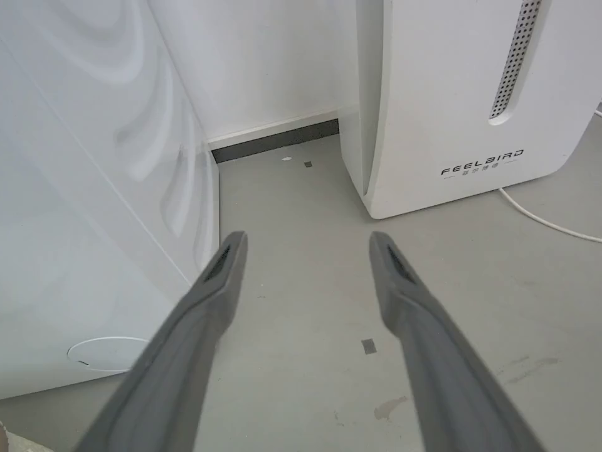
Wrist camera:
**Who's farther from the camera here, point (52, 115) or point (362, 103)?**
Between point (52, 115) and point (362, 103), the one lying at greater depth is point (362, 103).

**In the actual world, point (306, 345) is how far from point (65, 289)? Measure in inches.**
The straight-line distance between point (306, 345) and point (65, 289) is 12.3 in.

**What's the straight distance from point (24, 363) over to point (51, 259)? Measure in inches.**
Point (24, 363) and point (51, 259) sit about 8.9 in from each other.

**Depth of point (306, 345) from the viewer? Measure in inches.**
The camera is separated from point (306, 345) by 18.2 in.

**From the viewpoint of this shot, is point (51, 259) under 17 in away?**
Yes

